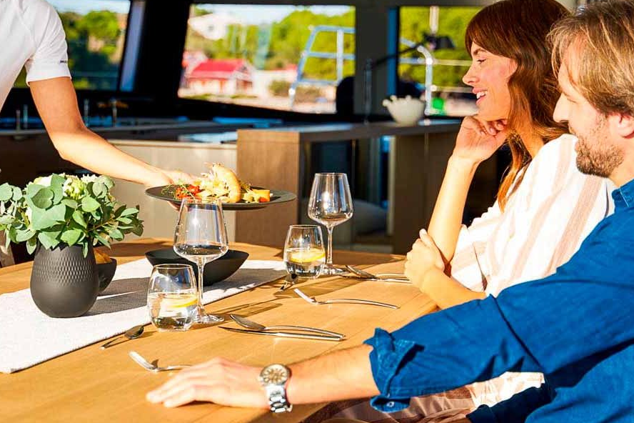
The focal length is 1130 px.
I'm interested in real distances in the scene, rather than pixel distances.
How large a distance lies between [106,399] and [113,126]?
5.97m

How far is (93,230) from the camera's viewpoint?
2.03 metres

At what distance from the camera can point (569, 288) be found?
4.49 feet

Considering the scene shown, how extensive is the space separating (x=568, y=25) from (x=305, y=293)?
1.00 metres

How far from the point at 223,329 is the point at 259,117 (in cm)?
751

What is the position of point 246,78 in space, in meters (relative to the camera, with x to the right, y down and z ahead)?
(-0.59, -1.12, 9.46)

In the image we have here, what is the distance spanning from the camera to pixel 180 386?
5.02 feet

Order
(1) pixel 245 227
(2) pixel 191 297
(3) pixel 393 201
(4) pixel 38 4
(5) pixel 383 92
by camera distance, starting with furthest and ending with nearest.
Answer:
(5) pixel 383 92 > (3) pixel 393 201 > (1) pixel 245 227 > (4) pixel 38 4 > (2) pixel 191 297

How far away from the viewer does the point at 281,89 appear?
9.48 meters

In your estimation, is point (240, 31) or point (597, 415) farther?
point (240, 31)

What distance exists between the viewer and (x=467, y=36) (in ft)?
8.44

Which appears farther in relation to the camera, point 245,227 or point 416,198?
point 416,198

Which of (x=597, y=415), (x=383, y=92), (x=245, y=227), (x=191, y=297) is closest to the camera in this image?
(x=597, y=415)

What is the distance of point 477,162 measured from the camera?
2.64 m

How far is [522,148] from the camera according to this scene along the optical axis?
262 cm

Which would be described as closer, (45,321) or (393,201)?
(45,321)

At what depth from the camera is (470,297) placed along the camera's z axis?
7.16 ft

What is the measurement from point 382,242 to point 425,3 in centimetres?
298

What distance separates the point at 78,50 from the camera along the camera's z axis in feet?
27.7

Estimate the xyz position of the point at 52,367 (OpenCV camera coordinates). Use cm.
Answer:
(-40, 24, 171)

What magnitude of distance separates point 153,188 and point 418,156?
460cm

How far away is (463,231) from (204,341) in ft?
3.21

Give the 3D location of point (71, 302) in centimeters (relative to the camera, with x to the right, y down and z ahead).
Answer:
(-44, 16, 203)
